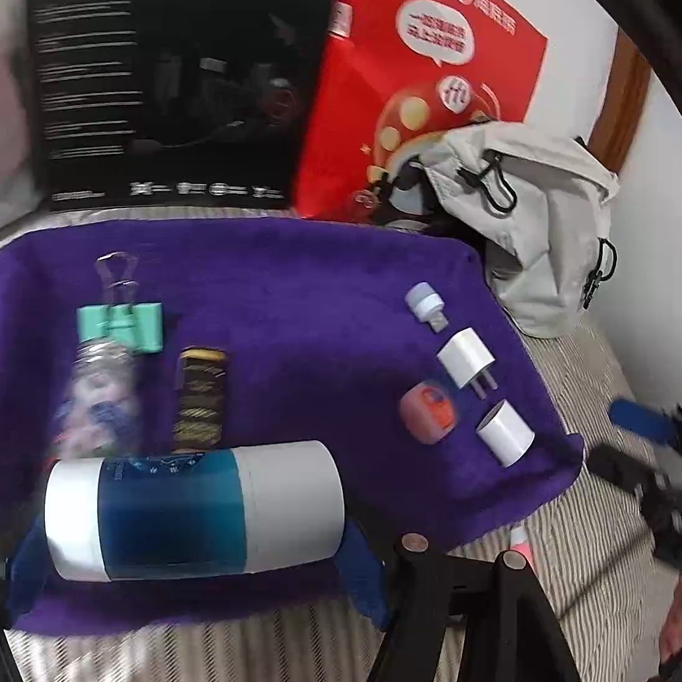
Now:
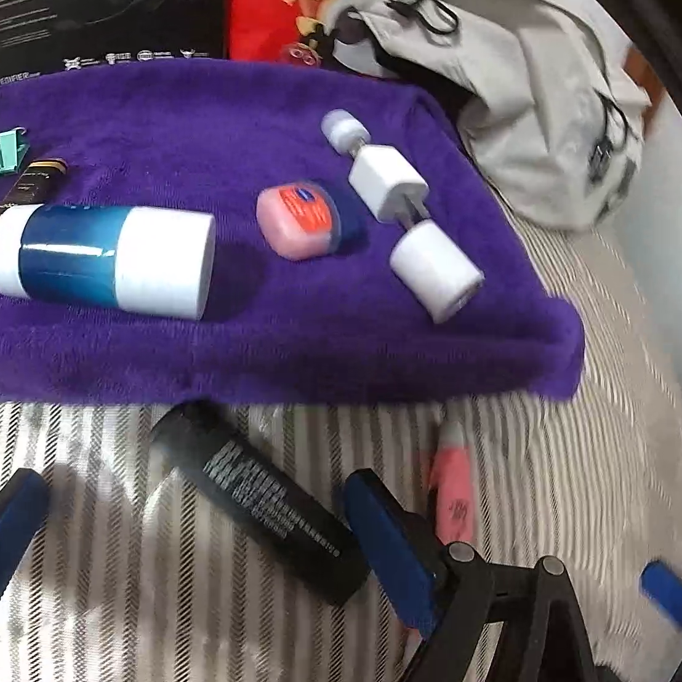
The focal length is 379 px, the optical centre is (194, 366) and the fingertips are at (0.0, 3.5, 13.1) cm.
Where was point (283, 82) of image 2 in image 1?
[373, 248]
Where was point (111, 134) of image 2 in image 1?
[237, 305]
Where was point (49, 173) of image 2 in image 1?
[217, 366]
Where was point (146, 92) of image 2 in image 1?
[262, 253]
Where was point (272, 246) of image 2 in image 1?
[414, 435]
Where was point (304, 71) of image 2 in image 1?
[386, 236]
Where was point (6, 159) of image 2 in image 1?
[147, 338]
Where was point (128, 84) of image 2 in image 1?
[246, 245]
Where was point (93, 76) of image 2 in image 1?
[207, 230]
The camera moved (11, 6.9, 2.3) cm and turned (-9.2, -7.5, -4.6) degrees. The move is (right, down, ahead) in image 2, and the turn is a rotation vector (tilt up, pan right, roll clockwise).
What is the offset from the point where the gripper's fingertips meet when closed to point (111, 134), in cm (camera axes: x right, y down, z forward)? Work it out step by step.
Same point in image 1: (237, 305)
Lens distortion: too large to triangulate
Estimated depth ≈ 19.0 cm
Right of the camera ≈ -4.9 cm
Down from the camera ≈ -13.8 cm
Offset = (right, down, depth) - fingertips = (-4.9, -13.8, 19.0) - (0.0, 3.5, 13.1) = (-4.9, -17.3, 5.9) cm
Is that point where the fingertips would close? no
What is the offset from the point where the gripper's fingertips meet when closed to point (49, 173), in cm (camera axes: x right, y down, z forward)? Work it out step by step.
Same point in image 1: (217, 366)
Lens distortion: too large to triangulate
Estimated depth ≈ 16.1 cm
Right of the camera ≈ -7.2 cm
Down from the camera ≈ -9.6 cm
Offset = (right, down, depth) - fingertips = (-7.2, -9.6, 16.1) - (0.0, 3.5, 13.1) = (-7.2, -13.1, 3.0) cm
Is that point where the fingertips would close? no
